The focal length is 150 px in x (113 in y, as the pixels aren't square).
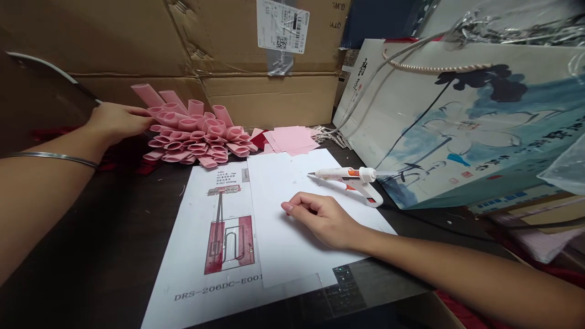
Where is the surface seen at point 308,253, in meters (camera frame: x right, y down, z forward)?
(0.022, 0.163, 0.204)

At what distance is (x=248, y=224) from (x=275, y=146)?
0.790ft

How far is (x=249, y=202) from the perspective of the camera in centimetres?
26.2

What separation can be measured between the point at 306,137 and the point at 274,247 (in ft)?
1.07

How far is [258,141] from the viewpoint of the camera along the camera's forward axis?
38.7 centimetres

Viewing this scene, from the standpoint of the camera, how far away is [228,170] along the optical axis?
322mm

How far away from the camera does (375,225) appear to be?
240 mm

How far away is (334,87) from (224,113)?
1.083ft

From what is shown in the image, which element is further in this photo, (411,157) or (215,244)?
(411,157)

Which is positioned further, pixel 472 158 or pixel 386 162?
pixel 386 162

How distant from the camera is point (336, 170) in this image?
0.25 m

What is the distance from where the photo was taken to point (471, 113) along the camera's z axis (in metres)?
0.16

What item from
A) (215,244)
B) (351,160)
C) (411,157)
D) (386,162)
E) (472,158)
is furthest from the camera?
(351,160)

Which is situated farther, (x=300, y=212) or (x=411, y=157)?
(x=411, y=157)

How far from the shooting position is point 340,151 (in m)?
0.39

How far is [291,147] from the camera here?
1.238 feet

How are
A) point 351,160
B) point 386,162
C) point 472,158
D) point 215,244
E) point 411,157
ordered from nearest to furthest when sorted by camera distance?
point 472,158 < point 215,244 < point 411,157 < point 386,162 < point 351,160

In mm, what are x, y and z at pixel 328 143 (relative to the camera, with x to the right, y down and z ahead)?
(101, -80, 411)

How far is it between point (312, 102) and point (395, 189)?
367 millimetres

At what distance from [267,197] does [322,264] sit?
152mm

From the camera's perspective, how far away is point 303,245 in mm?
211

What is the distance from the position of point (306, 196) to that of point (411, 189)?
0.18 meters

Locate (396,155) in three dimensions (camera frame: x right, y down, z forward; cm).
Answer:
(18.8, -2.4, 26.2)
